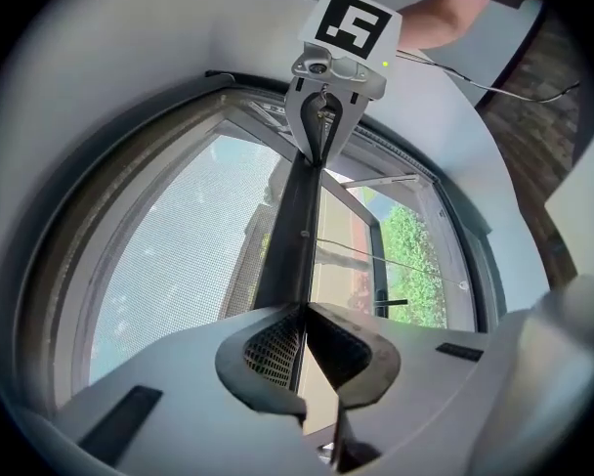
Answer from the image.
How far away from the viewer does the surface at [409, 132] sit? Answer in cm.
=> Maybe 34.2 cm.
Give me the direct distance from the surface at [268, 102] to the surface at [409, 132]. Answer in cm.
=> Around 45.1 cm, point to point.
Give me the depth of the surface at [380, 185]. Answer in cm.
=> I'd estimate 52.3 cm.
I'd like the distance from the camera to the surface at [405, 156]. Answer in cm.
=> Around 38.4 cm.
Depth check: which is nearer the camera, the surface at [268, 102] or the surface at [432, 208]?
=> The surface at [268, 102] is closer.
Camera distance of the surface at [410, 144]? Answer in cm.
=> Maybe 37.3 cm.
